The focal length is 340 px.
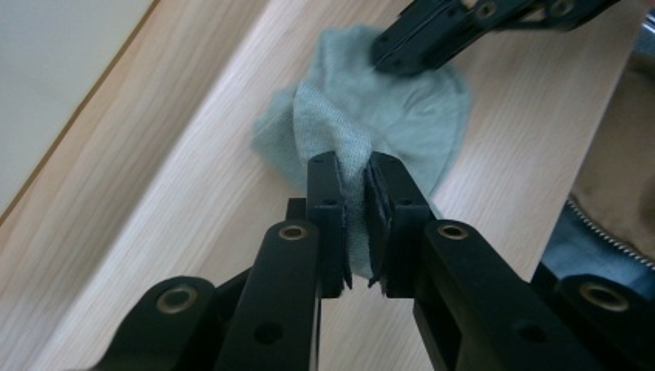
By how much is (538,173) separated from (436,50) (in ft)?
0.275

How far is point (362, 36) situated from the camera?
0.136 meters

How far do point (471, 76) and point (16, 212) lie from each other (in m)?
0.215

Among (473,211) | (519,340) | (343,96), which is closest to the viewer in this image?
(519,340)

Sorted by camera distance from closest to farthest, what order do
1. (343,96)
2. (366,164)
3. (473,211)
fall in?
(366,164)
(343,96)
(473,211)

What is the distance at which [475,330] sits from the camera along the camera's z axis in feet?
0.175

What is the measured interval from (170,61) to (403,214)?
0.133 meters

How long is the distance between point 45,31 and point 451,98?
0.154 metres

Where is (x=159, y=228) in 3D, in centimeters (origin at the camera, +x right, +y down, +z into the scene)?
(-7.2, 1.8, 14.4)

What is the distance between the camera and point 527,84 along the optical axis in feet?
0.558

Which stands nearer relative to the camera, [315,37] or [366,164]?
[366,164]

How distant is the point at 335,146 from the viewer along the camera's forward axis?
0.102 metres

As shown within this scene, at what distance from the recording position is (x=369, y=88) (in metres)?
0.142

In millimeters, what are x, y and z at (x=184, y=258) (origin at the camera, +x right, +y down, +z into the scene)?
(-61, 31, 144)

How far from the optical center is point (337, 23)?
164 mm

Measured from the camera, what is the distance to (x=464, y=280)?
0.061m

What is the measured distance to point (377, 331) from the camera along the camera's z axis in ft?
0.484

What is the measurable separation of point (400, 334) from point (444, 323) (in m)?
0.086

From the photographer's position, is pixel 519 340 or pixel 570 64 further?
pixel 570 64

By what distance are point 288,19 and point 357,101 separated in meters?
0.060

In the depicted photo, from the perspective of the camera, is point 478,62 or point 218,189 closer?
point 218,189

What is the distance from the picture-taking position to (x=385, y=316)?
0.149m

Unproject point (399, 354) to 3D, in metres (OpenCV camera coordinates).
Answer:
(0.032, 0.074, 0.147)
